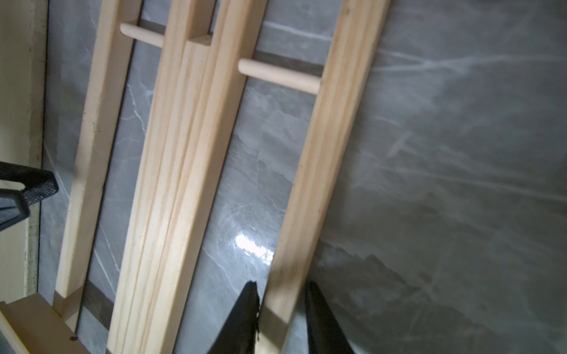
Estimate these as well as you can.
> Compute the depth of point (298, 262) in camera coordinates.
A: 0.018 m
B: 0.039 m
C: 0.086 m
D: 0.008 m
C
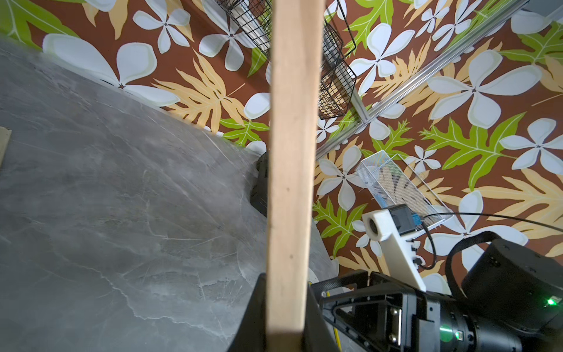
> Compute the depth of point (509, 173) in camera coordinates.
A: 0.126 m
B: 0.563 m
C: 0.207 m
D: 0.342 m
B
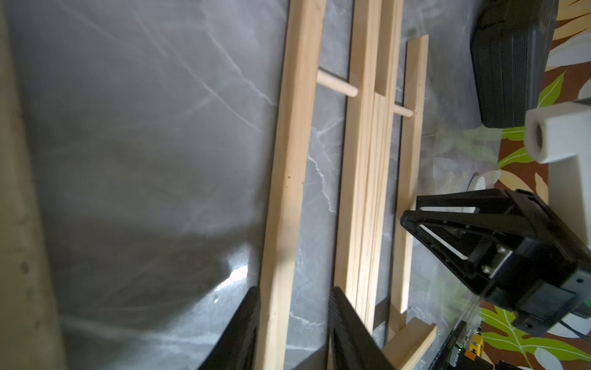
> Compute the depth of point (348, 235) in camera coordinates.
A: 0.219 m
B: 0.145 m
B
